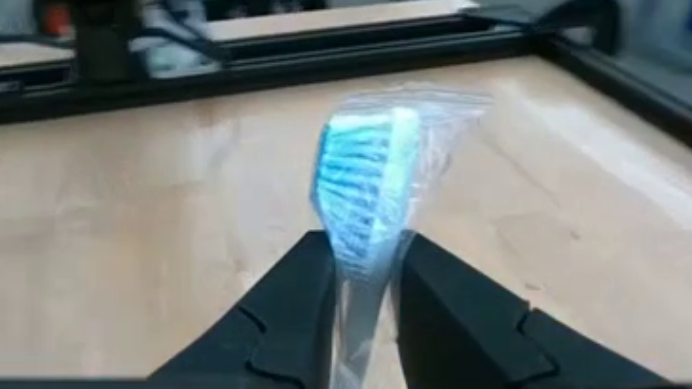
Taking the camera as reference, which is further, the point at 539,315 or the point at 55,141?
the point at 55,141

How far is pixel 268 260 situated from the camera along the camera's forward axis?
311mm

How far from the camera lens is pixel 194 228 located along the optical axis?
332 mm

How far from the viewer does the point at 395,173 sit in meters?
0.090

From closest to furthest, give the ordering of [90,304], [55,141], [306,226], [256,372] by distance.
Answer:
[256,372] < [90,304] < [306,226] < [55,141]

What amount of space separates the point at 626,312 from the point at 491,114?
0.198 meters

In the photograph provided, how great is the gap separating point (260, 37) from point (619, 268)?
13.77 inches

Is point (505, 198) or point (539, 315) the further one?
point (505, 198)

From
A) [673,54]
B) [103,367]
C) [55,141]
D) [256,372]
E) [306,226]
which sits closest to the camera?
[256,372]

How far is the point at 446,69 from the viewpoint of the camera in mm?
514

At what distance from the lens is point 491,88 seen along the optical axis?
48.7 centimetres

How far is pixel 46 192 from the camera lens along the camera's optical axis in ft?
1.178

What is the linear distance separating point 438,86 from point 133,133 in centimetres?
23.8

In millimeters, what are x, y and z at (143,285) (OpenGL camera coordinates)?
(-100, -44, -295)

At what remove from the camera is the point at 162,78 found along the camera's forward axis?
0.450m

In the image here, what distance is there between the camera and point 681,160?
40.0 cm

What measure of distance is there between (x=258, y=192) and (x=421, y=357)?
0.281 m

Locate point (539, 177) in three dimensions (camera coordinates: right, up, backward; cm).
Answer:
(11.6, 1.1, -38.0)

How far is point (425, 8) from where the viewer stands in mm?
621

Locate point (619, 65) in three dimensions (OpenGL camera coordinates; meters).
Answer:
(0.213, 0.102, -0.489)

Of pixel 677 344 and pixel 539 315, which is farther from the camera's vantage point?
pixel 677 344

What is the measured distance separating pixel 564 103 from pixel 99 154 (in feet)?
1.107

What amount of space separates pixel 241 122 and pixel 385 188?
35.7 centimetres
